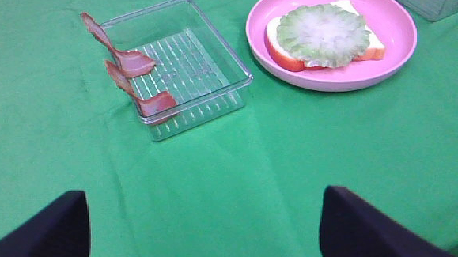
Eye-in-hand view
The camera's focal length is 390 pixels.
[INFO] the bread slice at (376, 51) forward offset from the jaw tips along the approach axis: 37.7 centimeters
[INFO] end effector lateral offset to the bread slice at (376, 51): 21.9 centimeters right
